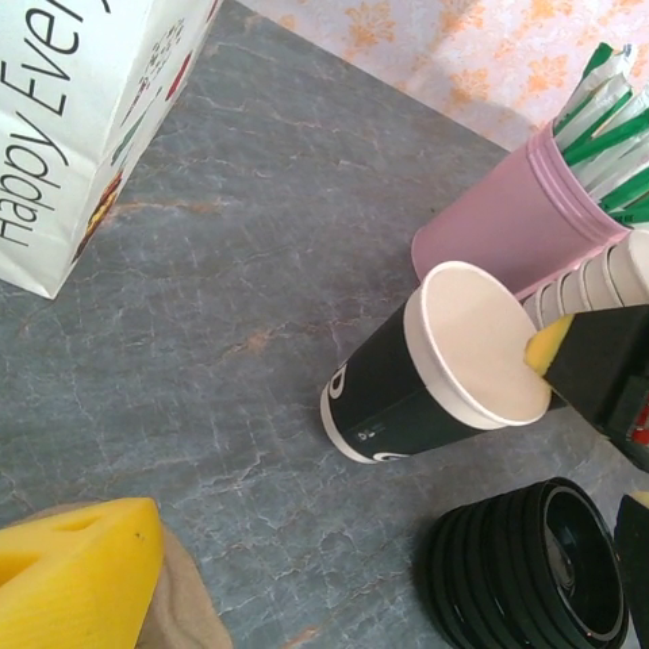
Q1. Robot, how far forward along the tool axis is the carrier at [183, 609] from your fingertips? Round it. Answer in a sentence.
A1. Only counting the approach direction, the carrier at [183, 609] is forward of the fingertip plane by 5 centimeters.

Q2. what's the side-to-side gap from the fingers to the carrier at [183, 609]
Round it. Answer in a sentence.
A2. Centering the tool tip on the carrier at [183, 609] calls for a sideways translation of 7 centimeters to the left.

